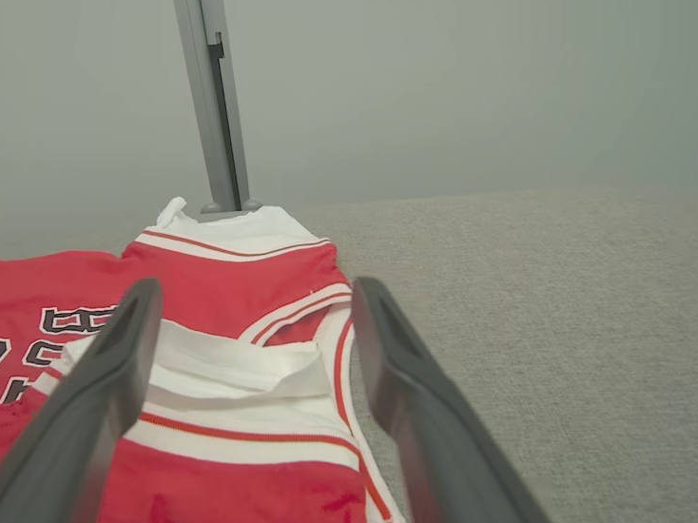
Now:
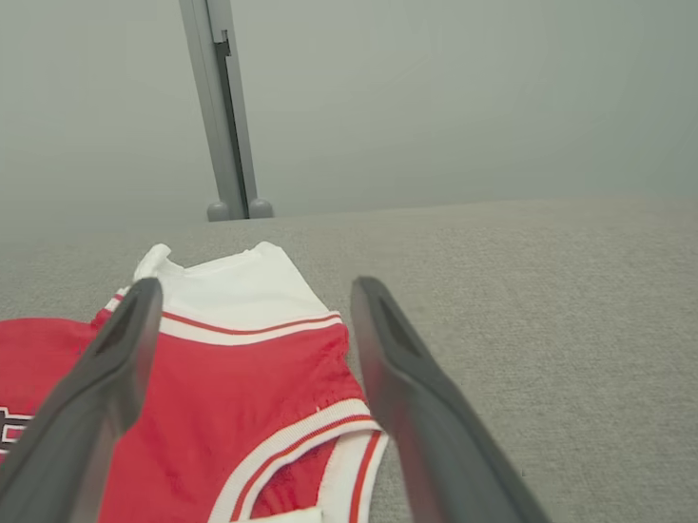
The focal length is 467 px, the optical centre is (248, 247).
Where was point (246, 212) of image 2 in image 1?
[239, 208]
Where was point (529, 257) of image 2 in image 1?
[512, 237]
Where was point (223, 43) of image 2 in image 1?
[218, 45]
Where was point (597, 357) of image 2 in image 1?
[576, 322]
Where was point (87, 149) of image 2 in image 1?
[82, 150]
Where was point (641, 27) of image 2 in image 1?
[622, 30]
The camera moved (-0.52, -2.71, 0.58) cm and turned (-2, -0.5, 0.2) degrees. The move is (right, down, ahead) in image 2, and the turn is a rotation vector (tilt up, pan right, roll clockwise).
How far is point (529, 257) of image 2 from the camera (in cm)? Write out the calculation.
In image 1: (512, 237)
Lens distortion: small
With the camera's turn undone = (512, 237) rotated by (2, 0.5, -0.2) degrees = (518, 220)
Parallax in y = 220 - 257 = -37 px
Pixels from centre = 220 - 247 = -27 px
Depth = (focal length * move down - pixels from centre * move ahead) / parallax = (467 * (-2.71) - (-27) * 0.58) / (-37) = (-1265.57 - (-15.66)) / (-37) = -1249.91 / (-37) = 33.8 cm
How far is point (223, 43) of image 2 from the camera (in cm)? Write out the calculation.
In image 1: (218, 45)
Lens distortion: small
With the camera's turn undone = (218, 45) rotated by (2, 0.5, -0.2) degrees = (221, 26)
Parallax in y = 26 - 43 = -17 px
Pixels from centre = 26 - 247 = -221 px
Depth = (focal length * move down - pixels from centre * move ahead) / parallax = (467 * (-2.71) - (-221) * 0.58) / (-17) = (-1265.57 - (-128.18)) / (-17) = -1137.39 / (-17) = 66.9 cm
